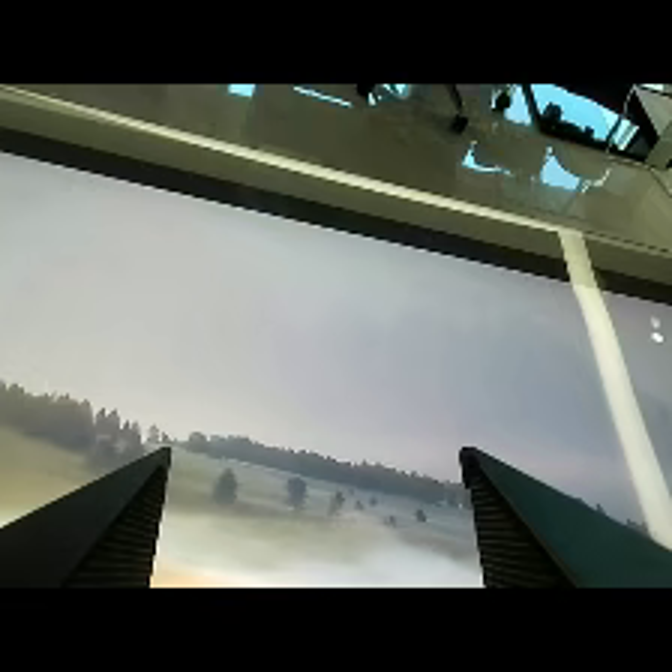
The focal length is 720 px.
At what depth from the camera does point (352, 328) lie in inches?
28.31

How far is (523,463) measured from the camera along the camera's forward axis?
2.117 feet

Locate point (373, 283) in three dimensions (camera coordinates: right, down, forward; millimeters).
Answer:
(65, -69, 775)

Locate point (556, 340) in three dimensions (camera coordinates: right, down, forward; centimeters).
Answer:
(26.0, -0.8, 77.2)

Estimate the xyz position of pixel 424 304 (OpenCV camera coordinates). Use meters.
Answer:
(0.119, -0.046, 0.769)

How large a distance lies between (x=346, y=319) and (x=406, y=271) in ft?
0.383

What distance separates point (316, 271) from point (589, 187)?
0.480 metres

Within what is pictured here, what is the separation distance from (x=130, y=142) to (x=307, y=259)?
0.264 m

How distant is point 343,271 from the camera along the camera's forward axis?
77.7 centimetres

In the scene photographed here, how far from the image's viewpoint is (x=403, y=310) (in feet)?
2.476

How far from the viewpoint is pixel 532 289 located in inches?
32.43

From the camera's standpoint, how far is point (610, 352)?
2.548 ft

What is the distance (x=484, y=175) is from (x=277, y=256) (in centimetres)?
36.7

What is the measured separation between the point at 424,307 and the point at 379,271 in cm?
6.6

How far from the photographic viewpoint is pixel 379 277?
784 millimetres

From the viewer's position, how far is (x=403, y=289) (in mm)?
778

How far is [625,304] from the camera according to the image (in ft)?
2.754
